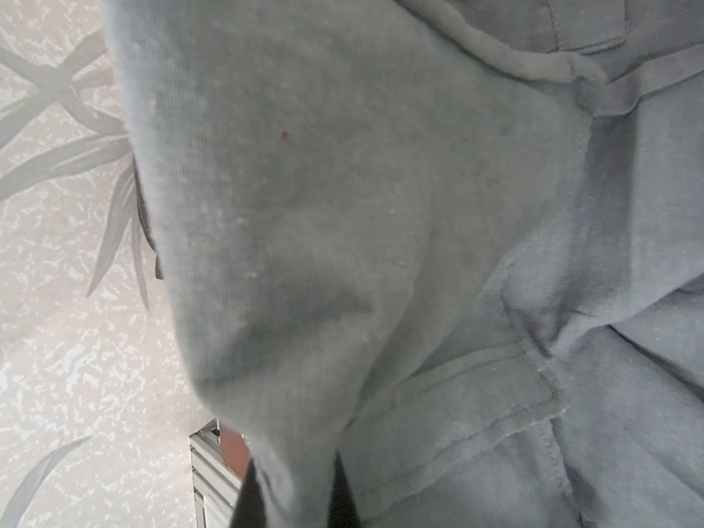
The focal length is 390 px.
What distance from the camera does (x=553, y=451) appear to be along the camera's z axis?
0.188 meters

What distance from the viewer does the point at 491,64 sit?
0.132m

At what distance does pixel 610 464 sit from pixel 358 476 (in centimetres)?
13.4

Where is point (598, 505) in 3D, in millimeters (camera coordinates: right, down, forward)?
(106, 99, 192)

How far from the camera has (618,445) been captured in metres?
0.183

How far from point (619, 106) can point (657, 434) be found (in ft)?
0.401

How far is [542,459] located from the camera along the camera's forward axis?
0.182 metres

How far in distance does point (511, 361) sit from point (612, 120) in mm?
97

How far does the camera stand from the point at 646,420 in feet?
0.580

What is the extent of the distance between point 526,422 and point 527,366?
22 mm

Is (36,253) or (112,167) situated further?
(112,167)

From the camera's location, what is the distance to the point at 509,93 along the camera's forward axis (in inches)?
5.47

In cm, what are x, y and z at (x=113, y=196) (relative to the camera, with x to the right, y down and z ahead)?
(-29.3, -7.8, 44.1)

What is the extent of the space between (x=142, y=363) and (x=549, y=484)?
1.535 ft

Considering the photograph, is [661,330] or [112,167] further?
[112,167]

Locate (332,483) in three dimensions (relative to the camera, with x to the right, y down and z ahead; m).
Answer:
(-0.004, 0.039, 0.077)

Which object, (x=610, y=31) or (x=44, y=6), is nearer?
(x=610, y=31)

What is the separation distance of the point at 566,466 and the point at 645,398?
0.046 metres

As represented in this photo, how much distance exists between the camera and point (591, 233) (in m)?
0.171

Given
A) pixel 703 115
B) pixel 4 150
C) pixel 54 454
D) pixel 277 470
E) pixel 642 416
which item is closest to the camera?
pixel 277 470

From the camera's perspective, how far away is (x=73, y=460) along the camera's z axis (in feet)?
1.418

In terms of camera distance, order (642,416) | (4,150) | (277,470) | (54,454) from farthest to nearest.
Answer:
1. (54,454)
2. (4,150)
3. (642,416)
4. (277,470)

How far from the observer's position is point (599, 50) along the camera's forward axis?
0.161m
